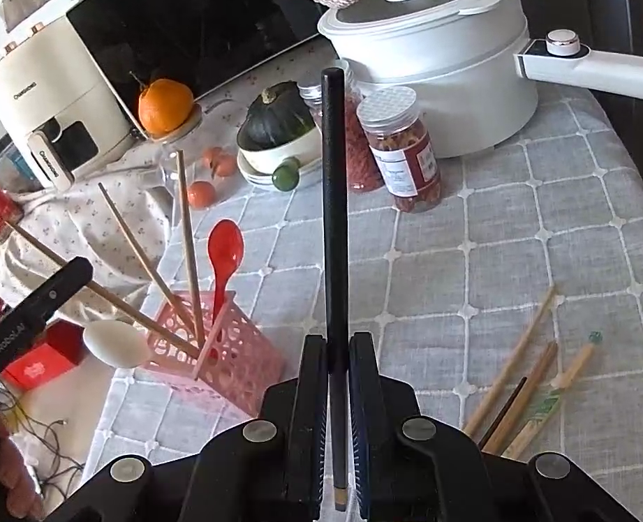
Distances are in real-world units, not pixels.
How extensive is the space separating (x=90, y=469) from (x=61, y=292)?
28.0 centimetres

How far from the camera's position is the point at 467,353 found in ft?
1.02

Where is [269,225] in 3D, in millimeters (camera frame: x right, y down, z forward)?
(-63, -42, 521)

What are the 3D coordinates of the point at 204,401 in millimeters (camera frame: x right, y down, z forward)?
(-99, 118, 339)

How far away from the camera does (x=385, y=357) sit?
1.125 ft

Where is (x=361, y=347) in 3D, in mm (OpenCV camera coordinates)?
(10, 23, 112)

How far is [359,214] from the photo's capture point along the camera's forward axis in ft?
1.54

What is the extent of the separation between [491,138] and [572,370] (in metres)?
0.27

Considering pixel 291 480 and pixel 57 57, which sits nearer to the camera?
pixel 291 480

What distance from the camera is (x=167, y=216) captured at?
70.3cm

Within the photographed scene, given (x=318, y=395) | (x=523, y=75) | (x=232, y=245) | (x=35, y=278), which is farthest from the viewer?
(x=35, y=278)

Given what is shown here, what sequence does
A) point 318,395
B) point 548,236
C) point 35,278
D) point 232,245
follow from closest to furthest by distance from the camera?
point 318,395, point 232,245, point 548,236, point 35,278

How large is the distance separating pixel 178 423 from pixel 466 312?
285 mm

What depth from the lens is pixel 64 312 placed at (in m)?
0.76

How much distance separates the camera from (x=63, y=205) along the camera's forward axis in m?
0.68

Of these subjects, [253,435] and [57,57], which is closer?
[253,435]

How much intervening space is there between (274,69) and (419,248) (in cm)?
41.9

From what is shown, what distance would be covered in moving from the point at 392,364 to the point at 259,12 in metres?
0.52

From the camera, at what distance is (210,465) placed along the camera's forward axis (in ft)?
0.22

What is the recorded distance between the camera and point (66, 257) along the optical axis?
2.343ft

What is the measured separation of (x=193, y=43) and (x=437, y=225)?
0.44 m

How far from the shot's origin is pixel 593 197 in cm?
34.0

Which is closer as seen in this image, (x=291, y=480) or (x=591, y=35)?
(x=291, y=480)
